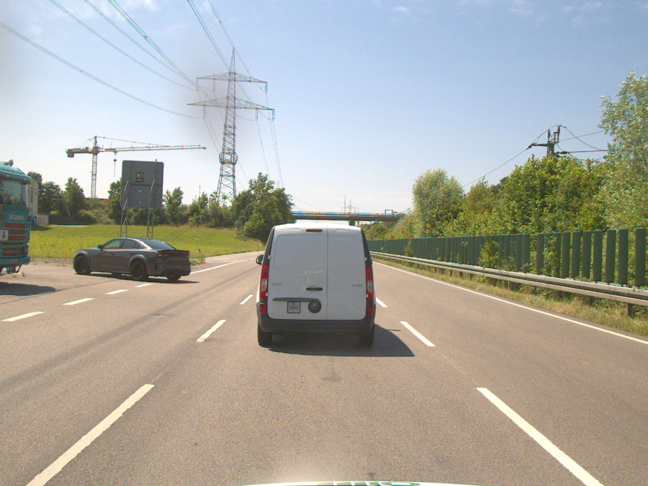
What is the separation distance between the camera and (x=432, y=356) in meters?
8.82

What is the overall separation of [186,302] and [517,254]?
11.6 metres

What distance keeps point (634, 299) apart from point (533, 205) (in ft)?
45.8

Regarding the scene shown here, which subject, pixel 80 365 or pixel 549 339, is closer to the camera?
pixel 80 365

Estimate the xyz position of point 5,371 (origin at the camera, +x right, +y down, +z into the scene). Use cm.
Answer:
(-366, 141, 757)

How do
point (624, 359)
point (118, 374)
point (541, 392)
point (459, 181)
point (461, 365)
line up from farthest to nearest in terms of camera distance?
point (459, 181)
point (624, 359)
point (461, 365)
point (118, 374)
point (541, 392)

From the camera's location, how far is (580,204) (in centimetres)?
2287

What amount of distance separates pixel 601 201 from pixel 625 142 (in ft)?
9.02

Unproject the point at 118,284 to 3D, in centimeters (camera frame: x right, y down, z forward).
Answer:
(-676, 129, 2158)

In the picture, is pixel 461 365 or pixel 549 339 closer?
pixel 461 365

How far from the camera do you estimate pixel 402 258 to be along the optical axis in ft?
155

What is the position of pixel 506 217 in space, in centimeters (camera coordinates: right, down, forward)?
(859, -113, 3069)

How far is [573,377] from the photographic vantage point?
761 cm

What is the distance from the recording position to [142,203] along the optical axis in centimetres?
3689

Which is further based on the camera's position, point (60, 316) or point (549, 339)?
point (60, 316)

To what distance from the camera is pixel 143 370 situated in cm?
765

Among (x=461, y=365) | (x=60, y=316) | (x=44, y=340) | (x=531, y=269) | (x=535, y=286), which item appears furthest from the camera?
(x=531, y=269)

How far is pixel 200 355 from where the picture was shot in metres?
8.67

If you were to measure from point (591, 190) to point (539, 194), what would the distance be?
2214 millimetres

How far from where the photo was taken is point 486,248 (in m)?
25.9

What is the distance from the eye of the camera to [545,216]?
25.8 m

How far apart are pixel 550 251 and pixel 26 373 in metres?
15.2

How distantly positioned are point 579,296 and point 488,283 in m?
6.93
